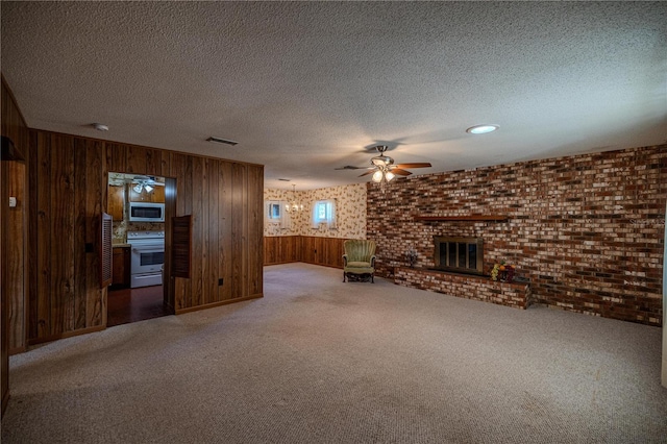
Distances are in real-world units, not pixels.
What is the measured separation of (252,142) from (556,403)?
402cm

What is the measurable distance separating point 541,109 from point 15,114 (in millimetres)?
4735

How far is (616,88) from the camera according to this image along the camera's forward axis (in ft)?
7.29

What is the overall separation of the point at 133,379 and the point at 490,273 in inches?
219

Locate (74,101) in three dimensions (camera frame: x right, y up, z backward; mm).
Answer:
(-2283, 1061, -2609)

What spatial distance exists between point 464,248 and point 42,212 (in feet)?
21.6

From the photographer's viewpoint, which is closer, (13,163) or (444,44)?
(444,44)

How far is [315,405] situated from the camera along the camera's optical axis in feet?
7.37

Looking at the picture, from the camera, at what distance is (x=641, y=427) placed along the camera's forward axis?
2039mm

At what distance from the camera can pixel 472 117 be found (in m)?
2.89

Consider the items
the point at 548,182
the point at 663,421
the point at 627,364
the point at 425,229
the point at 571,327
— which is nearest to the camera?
the point at 663,421

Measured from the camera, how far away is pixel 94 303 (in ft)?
12.5

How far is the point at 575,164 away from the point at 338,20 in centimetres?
490

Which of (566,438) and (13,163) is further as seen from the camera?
(13,163)

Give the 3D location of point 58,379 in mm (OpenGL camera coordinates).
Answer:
(-2417, -1390, -2605)

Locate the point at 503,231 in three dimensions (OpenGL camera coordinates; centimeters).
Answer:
(313, -18, -545)

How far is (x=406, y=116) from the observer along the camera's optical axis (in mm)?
2881

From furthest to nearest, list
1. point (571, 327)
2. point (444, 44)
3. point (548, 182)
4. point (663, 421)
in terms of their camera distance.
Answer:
point (548, 182)
point (571, 327)
point (663, 421)
point (444, 44)

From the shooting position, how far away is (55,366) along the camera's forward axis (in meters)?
2.85

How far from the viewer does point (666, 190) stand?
396 centimetres

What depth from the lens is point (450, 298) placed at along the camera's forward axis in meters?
5.42

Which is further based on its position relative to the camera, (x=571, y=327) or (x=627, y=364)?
(x=571, y=327)

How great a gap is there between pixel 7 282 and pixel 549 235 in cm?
693
